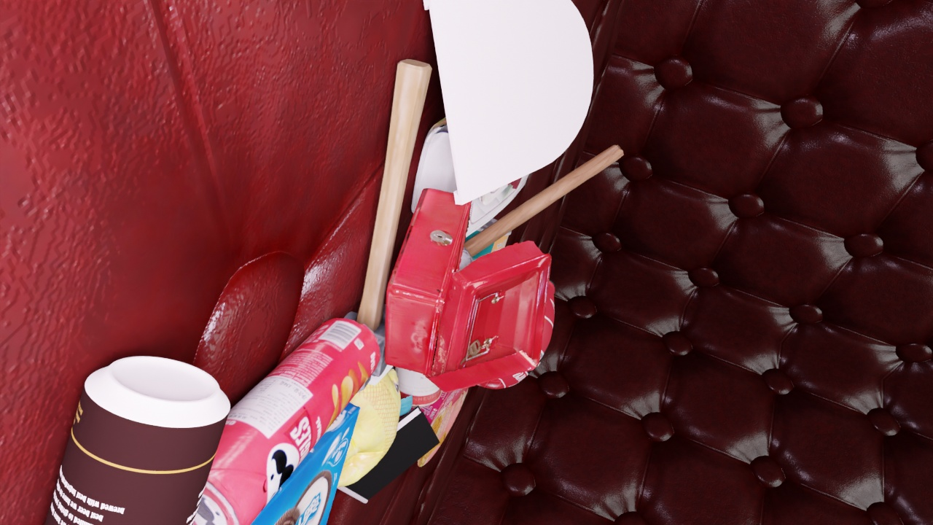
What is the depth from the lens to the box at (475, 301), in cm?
67.3
